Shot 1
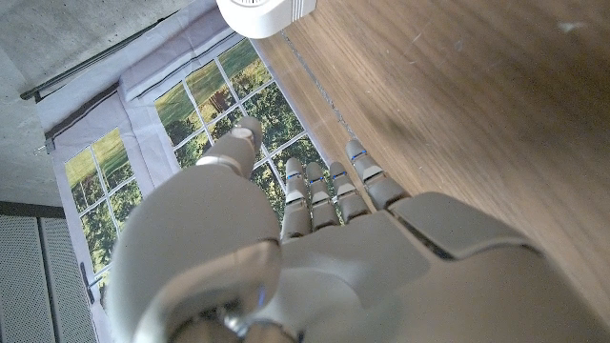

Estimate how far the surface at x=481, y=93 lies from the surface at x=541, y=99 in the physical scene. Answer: 24 mm
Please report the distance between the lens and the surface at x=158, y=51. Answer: 777 mm
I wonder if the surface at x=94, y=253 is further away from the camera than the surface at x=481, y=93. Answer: yes
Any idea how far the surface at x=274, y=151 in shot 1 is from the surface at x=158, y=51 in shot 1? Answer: 591 mm
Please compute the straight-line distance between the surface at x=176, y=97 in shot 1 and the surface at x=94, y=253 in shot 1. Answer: 521 mm
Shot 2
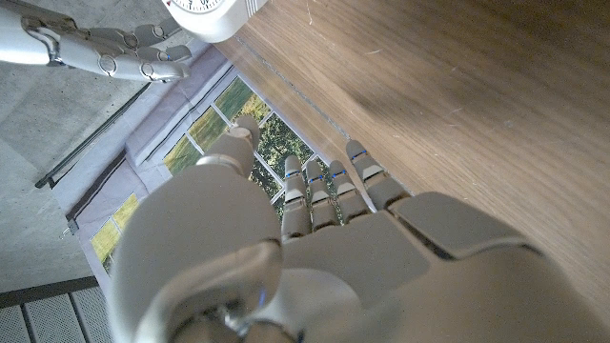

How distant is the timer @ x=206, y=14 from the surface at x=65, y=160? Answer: 1110 mm
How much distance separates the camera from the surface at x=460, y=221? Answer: 61 mm
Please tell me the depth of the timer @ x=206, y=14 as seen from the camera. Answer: 188 mm
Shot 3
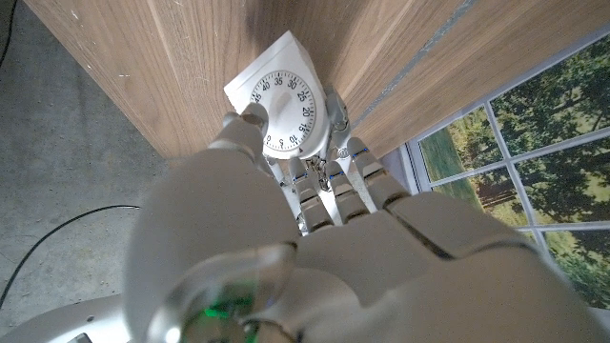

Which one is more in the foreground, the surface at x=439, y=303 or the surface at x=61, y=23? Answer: the surface at x=439, y=303
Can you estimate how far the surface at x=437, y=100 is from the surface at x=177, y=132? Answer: 539 mm
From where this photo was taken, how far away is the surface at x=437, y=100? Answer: 439 mm
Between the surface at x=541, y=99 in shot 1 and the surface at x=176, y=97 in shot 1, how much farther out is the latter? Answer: 635 mm
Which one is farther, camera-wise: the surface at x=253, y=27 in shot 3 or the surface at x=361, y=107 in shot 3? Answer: the surface at x=361, y=107 in shot 3
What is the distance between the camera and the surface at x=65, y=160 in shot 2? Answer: 867 mm
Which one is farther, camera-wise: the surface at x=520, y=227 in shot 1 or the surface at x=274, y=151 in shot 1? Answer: the surface at x=274, y=151 in shot 1
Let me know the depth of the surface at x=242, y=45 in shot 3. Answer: 261 mm
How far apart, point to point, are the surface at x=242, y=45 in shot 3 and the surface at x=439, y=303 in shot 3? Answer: 295 mm
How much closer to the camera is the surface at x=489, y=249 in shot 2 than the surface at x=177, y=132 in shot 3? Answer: 385 mm
